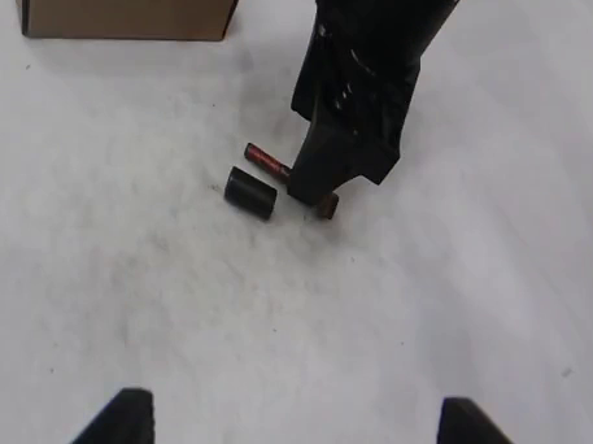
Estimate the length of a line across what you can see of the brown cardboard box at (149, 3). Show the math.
Physical span ≈ 12.1 cm
Opposite edges: (17, 3), (236, 3)
Apparent span = 236 − 17 = 219 px
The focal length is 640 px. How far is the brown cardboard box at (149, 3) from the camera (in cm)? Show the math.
Depth = focal length × physical span ÷ apparent span = 640 × 12.1 ÷ 219 = 35.4 cm
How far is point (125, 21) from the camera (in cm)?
36.4
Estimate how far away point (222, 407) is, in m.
0.311
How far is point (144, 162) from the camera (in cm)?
35.4
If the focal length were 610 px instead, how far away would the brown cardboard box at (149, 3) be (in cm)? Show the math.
Depth = focal length × physical span ÷ apparent span = 610 × 12.1 ÷ 219 = 33.7 cm
